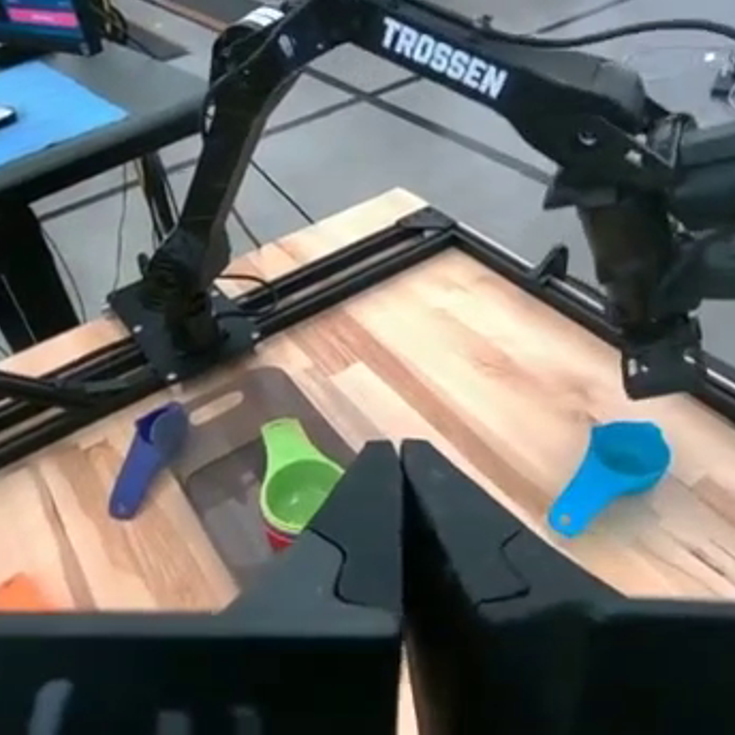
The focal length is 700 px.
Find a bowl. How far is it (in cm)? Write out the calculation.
Position in the image: (629, 456)
Endpoints: (551, 504), (661, 430)
Size in the image = sqrt((661 - 551)^2 + (504 - 430)^2) = 133 px
Real size: about 11.6 cm
Distance = focal length * real size / size in the image = 700 * 11.6 / 133 = 61.1 cm
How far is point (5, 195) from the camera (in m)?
0.95
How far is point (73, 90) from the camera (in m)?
1.13
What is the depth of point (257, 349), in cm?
83.0
